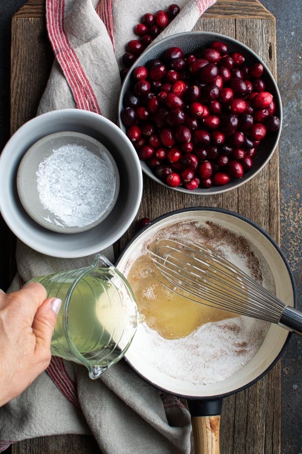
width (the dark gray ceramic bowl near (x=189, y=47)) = 177 mm.
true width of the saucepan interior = 202 mm.
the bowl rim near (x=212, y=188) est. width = 181 mm.
